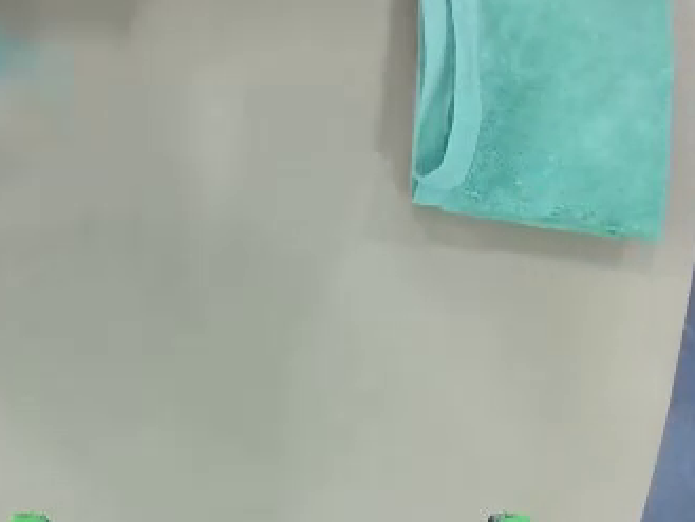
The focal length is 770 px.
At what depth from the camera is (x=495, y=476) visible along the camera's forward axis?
50.7cm

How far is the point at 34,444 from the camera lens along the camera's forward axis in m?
0.496

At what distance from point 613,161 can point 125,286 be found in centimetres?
32.8

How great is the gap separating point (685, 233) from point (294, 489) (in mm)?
325

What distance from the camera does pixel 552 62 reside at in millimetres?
469

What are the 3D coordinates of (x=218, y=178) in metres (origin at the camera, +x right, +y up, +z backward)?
(-0.083, 0.054, -0.492)

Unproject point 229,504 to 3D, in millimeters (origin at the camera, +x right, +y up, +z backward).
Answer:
(-79, -166, -503)

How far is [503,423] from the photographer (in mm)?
505

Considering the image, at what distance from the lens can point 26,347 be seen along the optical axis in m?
0.493

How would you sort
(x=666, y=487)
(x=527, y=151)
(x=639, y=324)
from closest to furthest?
(x=527, y=151) < (x=639, y=324) < (x=666, y=487)

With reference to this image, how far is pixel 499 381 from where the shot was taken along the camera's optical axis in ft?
1.653

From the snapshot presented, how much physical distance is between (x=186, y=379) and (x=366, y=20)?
267mm

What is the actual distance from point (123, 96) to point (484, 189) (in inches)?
9.48

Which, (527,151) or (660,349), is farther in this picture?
(660,349)

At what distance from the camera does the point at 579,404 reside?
50.6 cm

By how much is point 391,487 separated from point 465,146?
0.230 meters

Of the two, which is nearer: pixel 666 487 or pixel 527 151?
pixel 527 151

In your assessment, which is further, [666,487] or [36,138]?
[666,487]

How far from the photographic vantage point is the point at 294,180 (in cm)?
49.4

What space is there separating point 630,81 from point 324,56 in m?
0.201

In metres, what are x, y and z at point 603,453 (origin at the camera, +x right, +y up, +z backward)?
(0.182, -0.130, -0.508)

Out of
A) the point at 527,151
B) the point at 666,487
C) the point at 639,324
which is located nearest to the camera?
the point at 527,151

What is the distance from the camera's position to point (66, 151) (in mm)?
487
